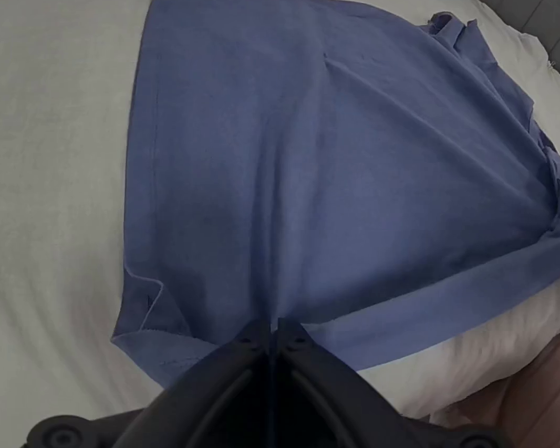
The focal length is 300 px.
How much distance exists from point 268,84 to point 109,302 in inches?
8.60

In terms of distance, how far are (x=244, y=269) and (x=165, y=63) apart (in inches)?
8.17

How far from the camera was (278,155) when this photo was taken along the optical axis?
8.38 inches

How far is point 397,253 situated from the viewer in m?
0.202

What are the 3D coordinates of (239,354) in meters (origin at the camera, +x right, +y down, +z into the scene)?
(-0.012, 0.040, 0.085)

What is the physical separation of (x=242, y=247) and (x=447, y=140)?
23.3cm

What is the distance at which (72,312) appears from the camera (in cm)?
14.5

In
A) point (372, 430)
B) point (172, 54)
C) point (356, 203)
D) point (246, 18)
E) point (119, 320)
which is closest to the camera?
point (372, 430)

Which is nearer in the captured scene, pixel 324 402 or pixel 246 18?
pixel 324 402

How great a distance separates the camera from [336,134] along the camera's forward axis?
234 mm

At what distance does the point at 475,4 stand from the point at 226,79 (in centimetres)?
117.5

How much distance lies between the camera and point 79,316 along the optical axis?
0.477 ft

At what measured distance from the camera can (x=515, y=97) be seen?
0.361 metres

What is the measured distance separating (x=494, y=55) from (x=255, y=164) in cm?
64.9

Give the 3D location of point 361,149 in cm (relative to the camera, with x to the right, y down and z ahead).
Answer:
(6.7, -6.0, 23.4)

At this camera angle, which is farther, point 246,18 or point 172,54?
point 246,18

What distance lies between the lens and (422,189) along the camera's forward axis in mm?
227

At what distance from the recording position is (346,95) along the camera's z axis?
264 mm

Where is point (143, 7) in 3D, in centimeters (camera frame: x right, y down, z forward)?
(-17.2, -26.6, 27.8)

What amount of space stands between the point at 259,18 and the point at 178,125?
0.205 metres

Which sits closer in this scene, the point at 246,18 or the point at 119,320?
the point at 119,320

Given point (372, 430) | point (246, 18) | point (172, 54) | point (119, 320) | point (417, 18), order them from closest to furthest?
point (372, 430), point (119, 320), point (172, 54), point (246, 18), point (417, 18)

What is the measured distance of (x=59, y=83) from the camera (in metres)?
0.205
